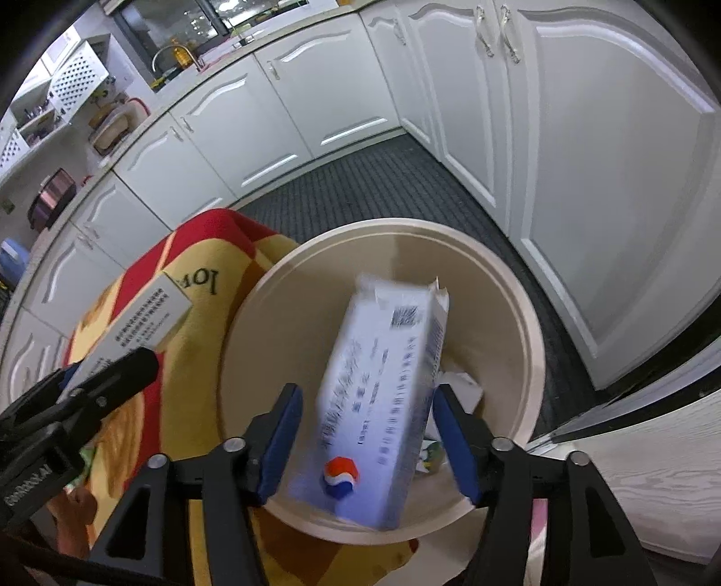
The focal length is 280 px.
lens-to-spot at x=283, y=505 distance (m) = 0.158
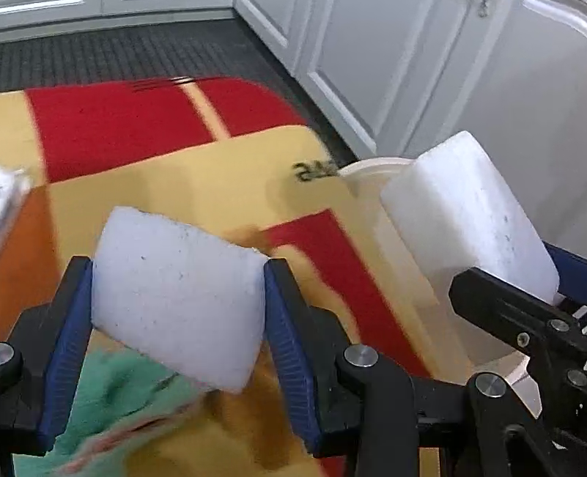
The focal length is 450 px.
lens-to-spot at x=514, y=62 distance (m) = 0.639
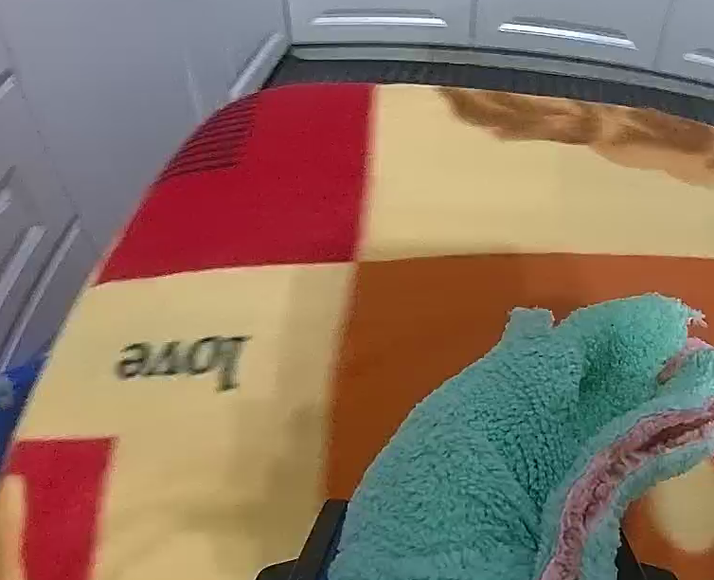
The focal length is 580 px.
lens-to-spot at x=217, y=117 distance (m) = 0.354
